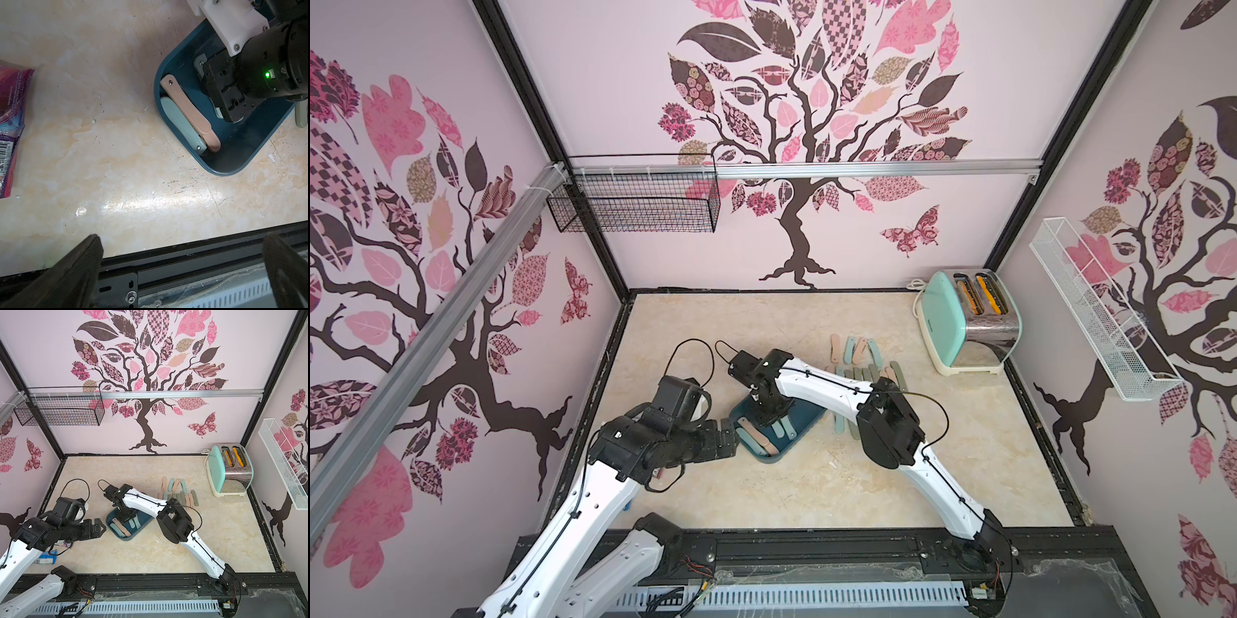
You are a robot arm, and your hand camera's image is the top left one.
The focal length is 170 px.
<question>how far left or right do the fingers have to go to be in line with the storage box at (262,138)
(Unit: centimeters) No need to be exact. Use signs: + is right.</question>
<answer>12</answer>
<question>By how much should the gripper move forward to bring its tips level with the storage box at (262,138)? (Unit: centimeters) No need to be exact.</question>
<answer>16</answer>
